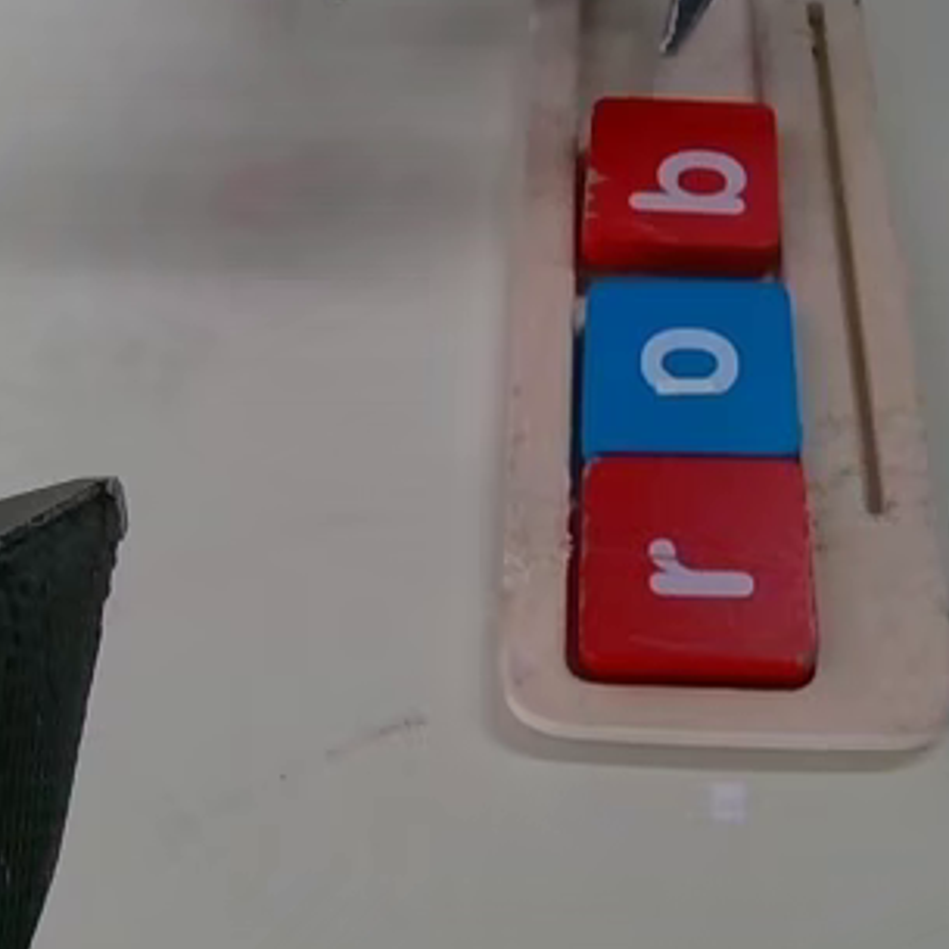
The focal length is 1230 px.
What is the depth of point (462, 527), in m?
0.179
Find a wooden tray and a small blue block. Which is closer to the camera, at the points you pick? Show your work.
Wooden tray: at (779, 38), depth ≈ 21.3 cm
Small blue block: at (689, 362), depth ≈ 17.6 cm
Compare the depths: 17.6 < 21.3
Answer: small blue block
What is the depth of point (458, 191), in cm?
21.2
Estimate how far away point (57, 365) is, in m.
0.202
